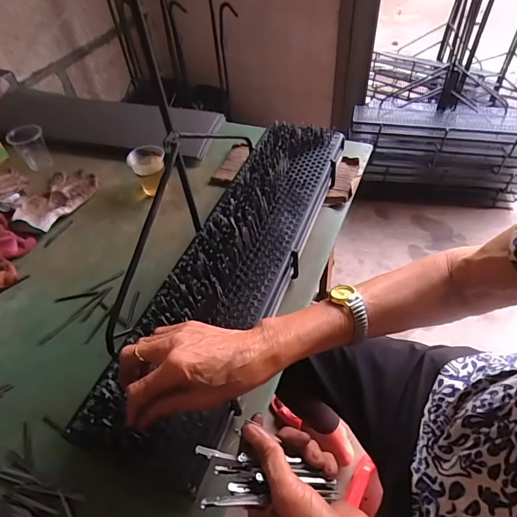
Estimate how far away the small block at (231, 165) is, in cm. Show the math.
Edge pixels: (245, 144), (215, 185)
Actual size ≈ 10.2 cm
Size in the image = √((245 − 215)² + (185 − 144)²) = 51 px
Focal length ≈ 380 px
Distance from the camera = focal length × actual size / size in the image = 380 × 10.2 / 51 = 76.0 cm
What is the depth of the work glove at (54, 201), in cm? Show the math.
Edge pixels: (16, 221), (84, 170)
Actual size ≈ 16.0 cm
Size in the image = √((84 − 16)² + (221 − 170)²) = 85 px
Distance from the camera = focal length × actual size / size in the image = 380 × 16.0 / 85 = 71.5 cm
